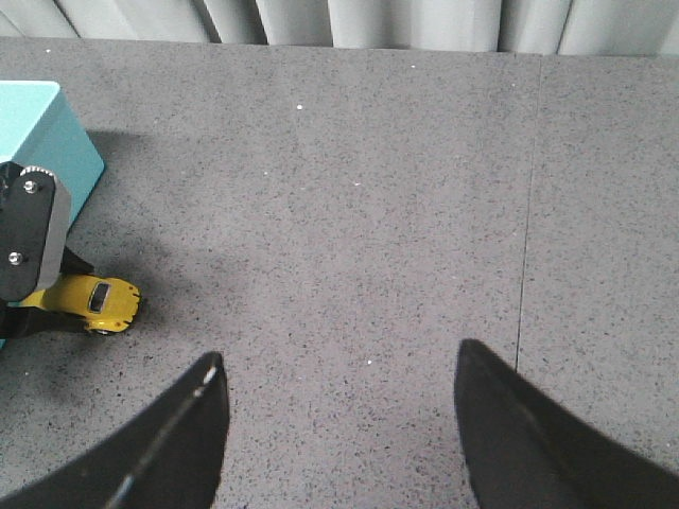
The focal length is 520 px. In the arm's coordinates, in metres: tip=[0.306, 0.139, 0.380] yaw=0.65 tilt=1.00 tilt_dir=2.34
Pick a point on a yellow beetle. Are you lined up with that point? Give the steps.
Yellow beetle: pixel (107, 301)
Going straight down, the gripper lands: below the image
Offset right in the image ≈ -0.238 m
Offset up in the image ≈ 0.171 m
Image right, in the arm's axes = (cos(yaw), sin(yaw)) = (cos(0.65), sin(0.65)) = (0.796, 0.605)
Image up, in the arm's axes = (-sin(yaw), cos(yaw)) = (-0.605, 0.796)
Move = offset right × image right + offset up × image up = -0.238 × (0.796, 0.605) + 0.171 × (-0.605, 0.796) = (-0.293, -0.008) m
Target = tip + move = (0.306, 0.139) + (-0.293, -0.008) = (0.013, 0.131) m
Length of the move = √((-0.293)² + (-0.008)²) = 0.293 m
Lined up (within 0.02 m)? 0.293 ≥ 0.02, so no
